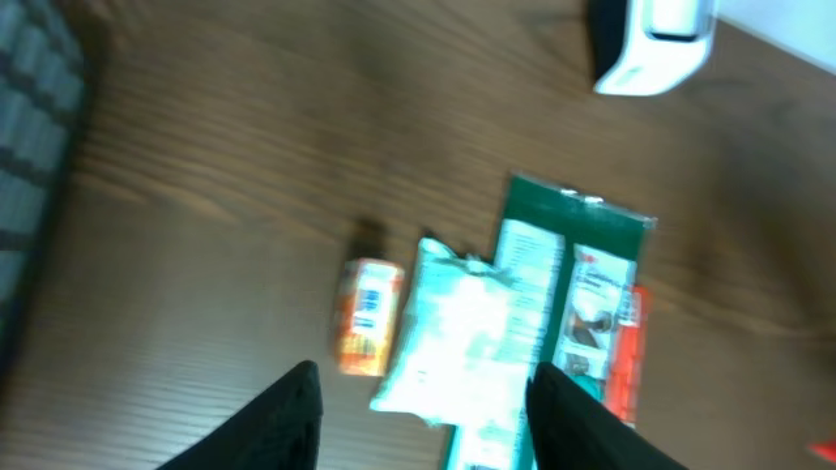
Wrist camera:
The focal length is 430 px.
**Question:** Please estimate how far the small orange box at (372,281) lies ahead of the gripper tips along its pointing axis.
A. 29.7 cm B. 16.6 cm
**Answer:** B

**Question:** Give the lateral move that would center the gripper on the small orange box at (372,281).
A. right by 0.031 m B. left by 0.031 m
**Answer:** B

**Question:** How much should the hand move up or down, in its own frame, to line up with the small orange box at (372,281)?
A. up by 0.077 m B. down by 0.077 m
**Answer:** B

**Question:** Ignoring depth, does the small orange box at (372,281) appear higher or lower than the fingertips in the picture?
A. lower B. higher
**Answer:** B

